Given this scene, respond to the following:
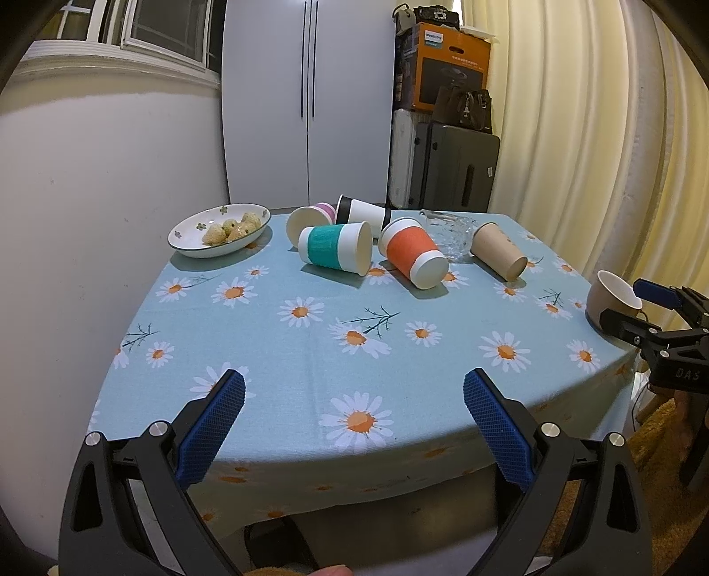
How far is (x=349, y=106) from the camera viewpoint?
129.8 cm

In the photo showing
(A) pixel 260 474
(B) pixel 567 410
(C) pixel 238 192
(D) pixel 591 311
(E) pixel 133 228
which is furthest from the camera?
(C) pixel 238 192

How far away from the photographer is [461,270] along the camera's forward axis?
1.349 feet

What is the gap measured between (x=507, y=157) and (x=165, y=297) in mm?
1443

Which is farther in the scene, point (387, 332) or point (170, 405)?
point (387, 332)

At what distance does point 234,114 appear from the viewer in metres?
1.186

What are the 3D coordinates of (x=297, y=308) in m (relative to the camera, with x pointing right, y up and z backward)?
(-0.071, -0.014, -0.328)

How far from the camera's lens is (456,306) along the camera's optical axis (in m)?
0.341

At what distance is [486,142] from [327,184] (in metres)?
0.959

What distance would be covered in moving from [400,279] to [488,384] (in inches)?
11.71

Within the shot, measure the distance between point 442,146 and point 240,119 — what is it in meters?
1.108

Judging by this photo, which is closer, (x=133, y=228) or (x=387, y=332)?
(x=387, y=332)

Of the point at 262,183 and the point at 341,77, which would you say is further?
the point at 262,183

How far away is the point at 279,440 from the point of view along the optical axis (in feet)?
0.641

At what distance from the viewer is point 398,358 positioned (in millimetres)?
272

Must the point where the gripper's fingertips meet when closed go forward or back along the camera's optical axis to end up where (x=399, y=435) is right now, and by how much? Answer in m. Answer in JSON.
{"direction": "forward", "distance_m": 0.073}

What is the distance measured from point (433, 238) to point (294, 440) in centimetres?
37.0

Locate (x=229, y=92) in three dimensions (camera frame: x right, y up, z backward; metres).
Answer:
(-0.713, 1.148, -1.096)

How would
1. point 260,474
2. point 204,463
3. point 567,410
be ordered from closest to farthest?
point 204,463 < point 260,474 < point 567,410

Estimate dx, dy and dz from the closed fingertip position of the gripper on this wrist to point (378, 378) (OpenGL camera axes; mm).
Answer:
(21, -42, -121)

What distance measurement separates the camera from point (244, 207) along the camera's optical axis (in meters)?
0.524

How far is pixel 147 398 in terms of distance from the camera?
0.204 metres

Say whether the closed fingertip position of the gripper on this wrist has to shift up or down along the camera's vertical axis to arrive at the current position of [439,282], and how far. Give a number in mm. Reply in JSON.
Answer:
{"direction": "up", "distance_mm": 55}

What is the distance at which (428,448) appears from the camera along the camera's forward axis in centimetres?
20.9

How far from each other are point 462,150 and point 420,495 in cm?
132.3

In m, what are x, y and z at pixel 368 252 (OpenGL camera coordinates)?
(0.018, 0.063, -0.389)

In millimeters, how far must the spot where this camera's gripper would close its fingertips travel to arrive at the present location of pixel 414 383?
137
